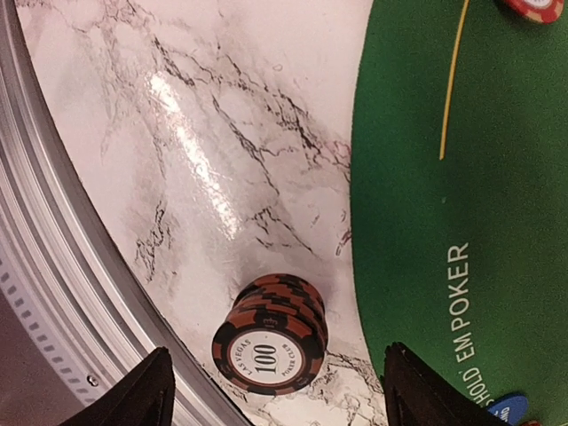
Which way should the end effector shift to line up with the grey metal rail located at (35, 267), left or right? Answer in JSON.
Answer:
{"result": "left"}
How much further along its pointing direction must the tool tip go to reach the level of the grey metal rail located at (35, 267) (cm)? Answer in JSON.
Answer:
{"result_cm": 6.1}
